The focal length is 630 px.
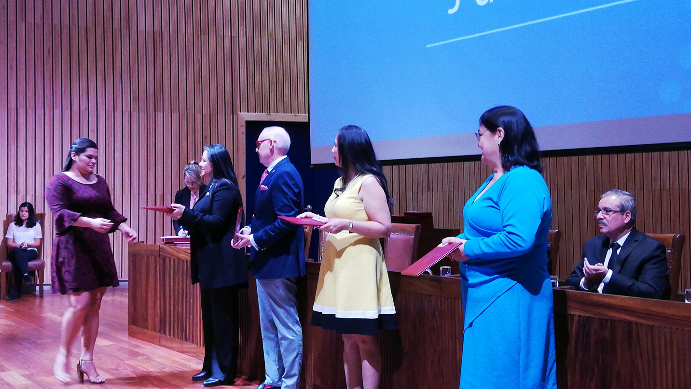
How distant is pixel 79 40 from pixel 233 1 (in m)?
1.98

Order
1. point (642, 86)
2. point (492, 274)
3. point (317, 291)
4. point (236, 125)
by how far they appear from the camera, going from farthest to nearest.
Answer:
point (236, 125) → point (642, 86) → point (317, 291) → point (492, 274)

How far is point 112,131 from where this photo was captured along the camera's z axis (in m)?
7.75

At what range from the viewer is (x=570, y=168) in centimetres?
622

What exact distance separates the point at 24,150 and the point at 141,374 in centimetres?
476

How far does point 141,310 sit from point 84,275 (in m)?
1.32

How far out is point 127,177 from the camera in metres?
7.80

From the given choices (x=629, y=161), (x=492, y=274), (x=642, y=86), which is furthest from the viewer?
(x=629, y=161)

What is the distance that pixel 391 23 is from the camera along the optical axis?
464 centimetres

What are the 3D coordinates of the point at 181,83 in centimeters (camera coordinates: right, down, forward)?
(-211, -143, 807)

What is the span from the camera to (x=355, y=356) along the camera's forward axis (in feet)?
8.68

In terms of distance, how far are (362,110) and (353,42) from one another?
0.54 meters

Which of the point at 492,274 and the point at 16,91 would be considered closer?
the point at 492,274

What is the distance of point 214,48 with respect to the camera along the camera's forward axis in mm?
8195

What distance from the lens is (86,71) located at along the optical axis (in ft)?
25.0

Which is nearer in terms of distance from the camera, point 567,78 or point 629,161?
point 567,78

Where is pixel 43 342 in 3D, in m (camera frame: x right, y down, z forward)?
(-2.20, 1.08, 4.58)

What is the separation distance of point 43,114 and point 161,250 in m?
4.11

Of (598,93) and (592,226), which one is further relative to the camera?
(592,226)

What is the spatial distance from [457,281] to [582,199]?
164 inches

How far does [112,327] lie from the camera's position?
16.9ft

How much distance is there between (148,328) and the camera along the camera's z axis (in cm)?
451

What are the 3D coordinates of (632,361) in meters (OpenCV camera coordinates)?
(0.88, 0.51, 1.93)
